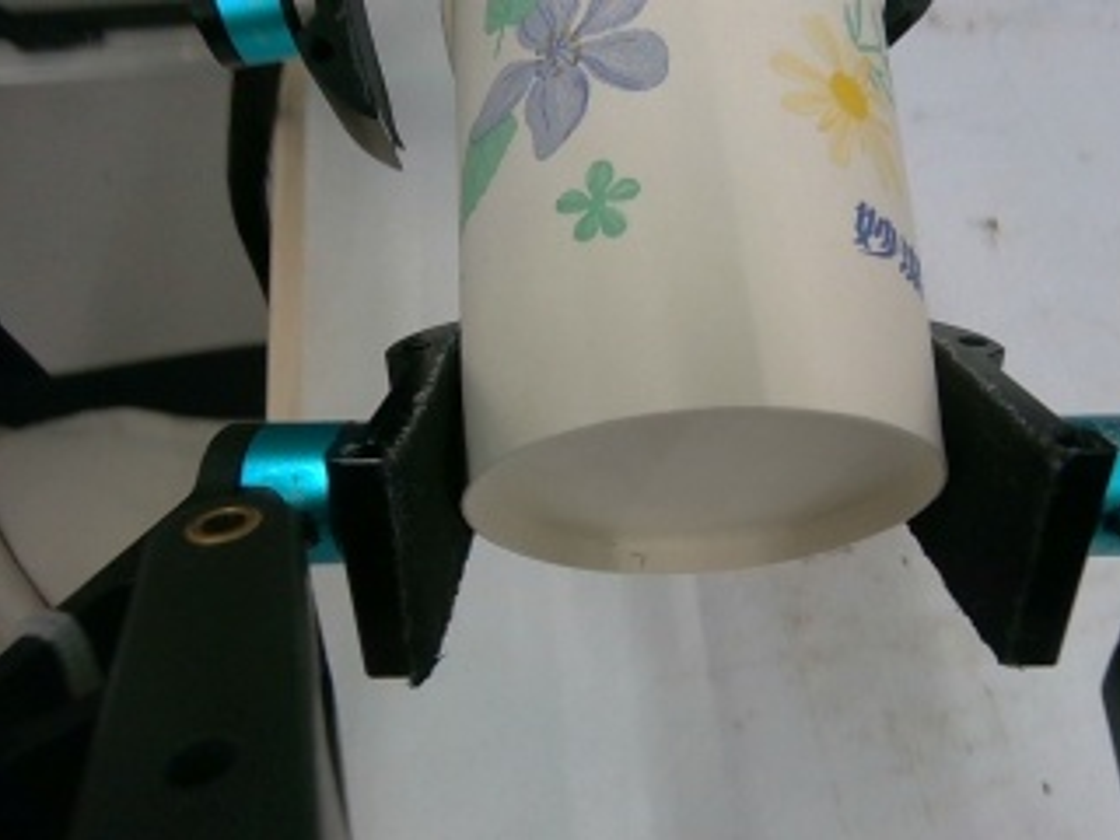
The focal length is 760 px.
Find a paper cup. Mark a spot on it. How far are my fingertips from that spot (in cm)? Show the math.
Where the fingertips would meet: pixel (685, 463), depth ≈ 11.2 cm
Paper cup: pixel (701, 379), depth ≈ 6.8 cm
Ahead = object depth - fingertip depth = 6.8 - 11.2 = -4.4 cm
Right of the fingertips ≈ -0.2 cm
Down from the fingertips ≈ -1.0 cm
Distance = √(ahead² + right² + down²) = √((-4.4)² + (-0.2)² + (-1.0)²) = 4.5 cm
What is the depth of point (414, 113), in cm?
32.3
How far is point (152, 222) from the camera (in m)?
1.27
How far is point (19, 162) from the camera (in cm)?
133.6
